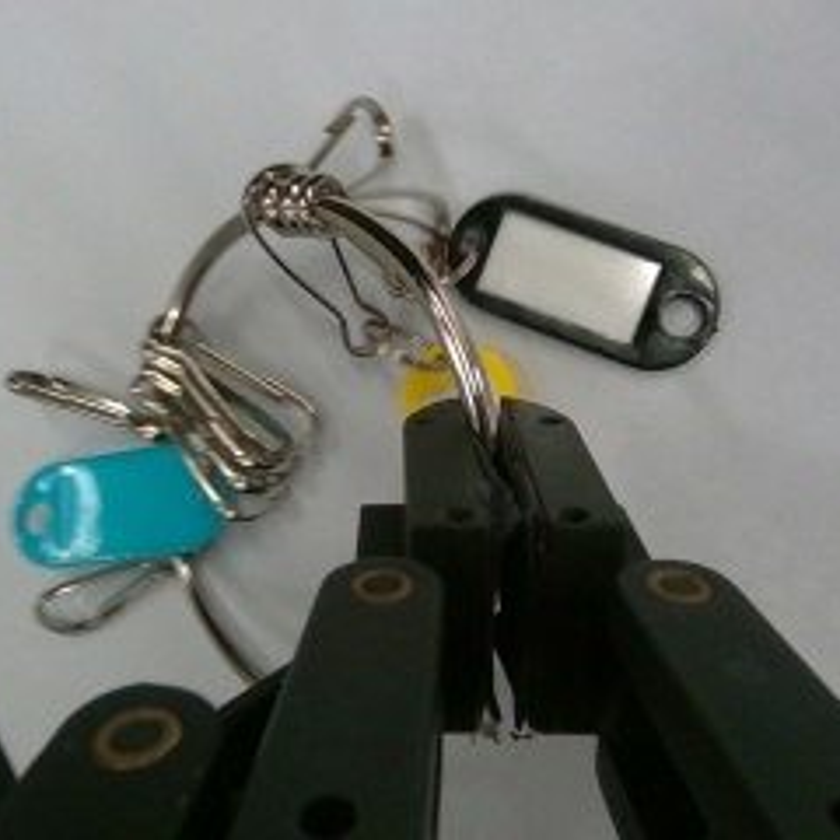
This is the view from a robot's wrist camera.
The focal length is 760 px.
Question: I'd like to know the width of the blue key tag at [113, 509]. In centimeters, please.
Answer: 2.0 cm

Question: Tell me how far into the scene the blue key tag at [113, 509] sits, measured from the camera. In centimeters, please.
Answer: 14.6 cm

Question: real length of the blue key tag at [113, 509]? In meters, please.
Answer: 0.037 m

